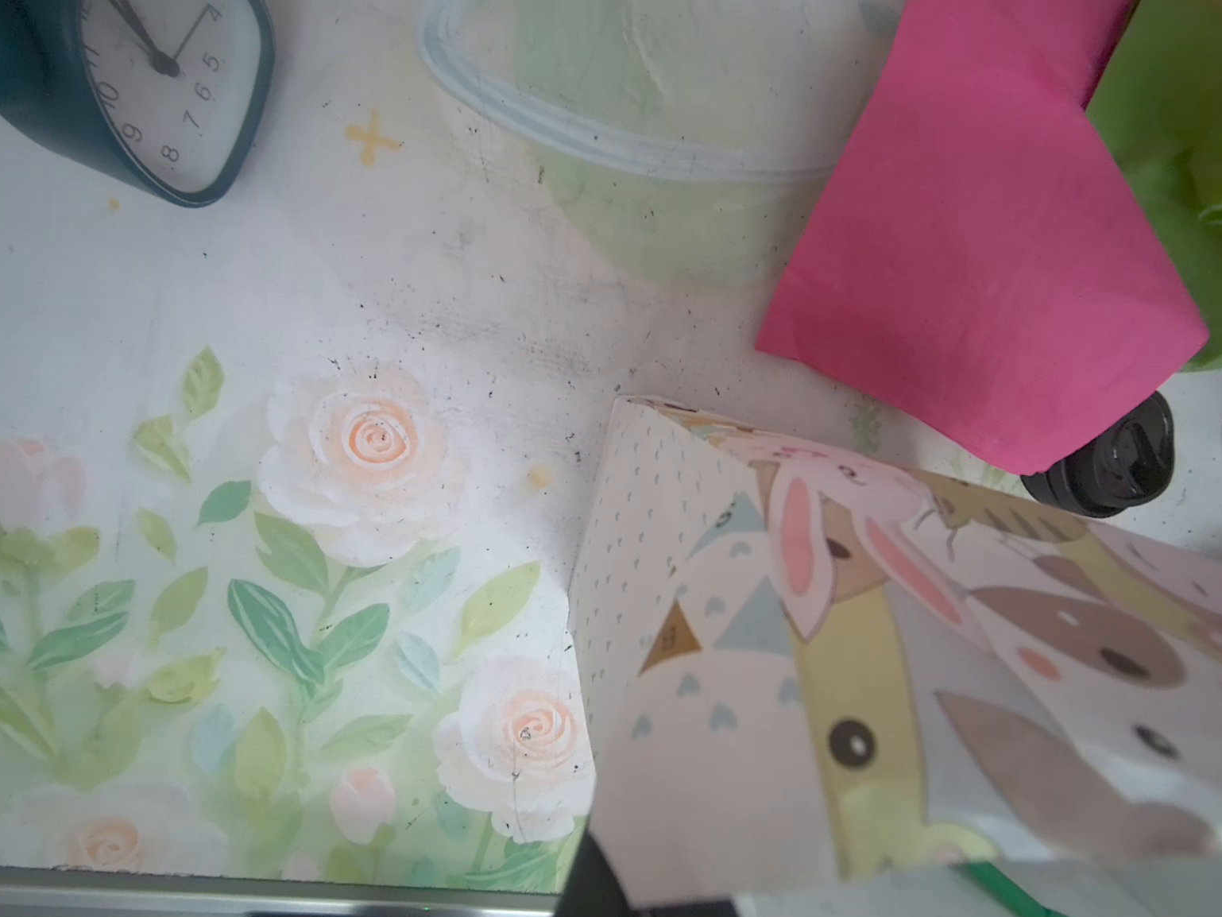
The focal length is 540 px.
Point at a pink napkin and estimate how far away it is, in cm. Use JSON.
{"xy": [980, 289], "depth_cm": 27.6}
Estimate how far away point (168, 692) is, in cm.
26.2
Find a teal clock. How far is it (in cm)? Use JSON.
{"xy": [133, 84], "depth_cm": 18.4}
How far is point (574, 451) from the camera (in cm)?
29.1
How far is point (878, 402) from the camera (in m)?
0.329
